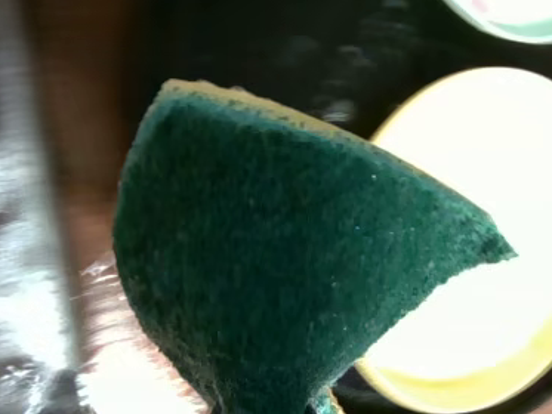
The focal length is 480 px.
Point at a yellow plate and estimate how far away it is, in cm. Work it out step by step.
Pixel: (493, 129)
Endpoints: (476, 410), (500, 68)
Size in the image = sqrt((500 - 476)^2 + (410 - 68)^2) = 343 px
True size ≈ 19.6 cm
Depth = focal length * true size / size in the image = 480 * 19.6 / 343 = 27.4 cm
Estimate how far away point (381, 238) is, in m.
0.082
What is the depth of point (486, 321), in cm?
29.1
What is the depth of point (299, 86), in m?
0.217
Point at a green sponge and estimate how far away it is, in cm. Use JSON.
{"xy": [290, 237], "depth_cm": 8.0}
